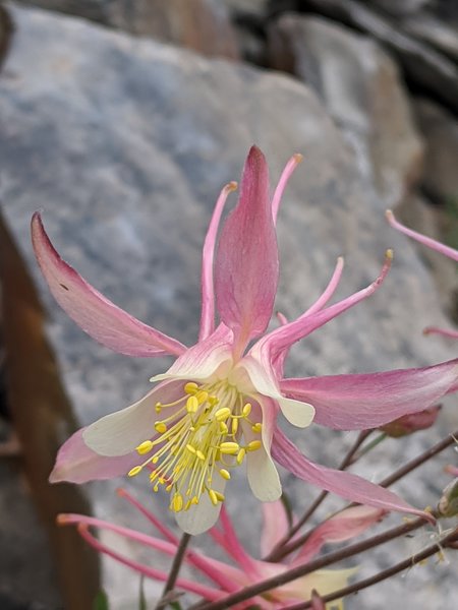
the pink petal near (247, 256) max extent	29 millimetres.
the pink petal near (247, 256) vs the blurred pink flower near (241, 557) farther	The blurred pink flower.
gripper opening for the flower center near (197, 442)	19 millimetres.
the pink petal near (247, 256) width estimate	8 millimetres.
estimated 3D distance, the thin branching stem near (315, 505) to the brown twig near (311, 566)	28 millimetres.
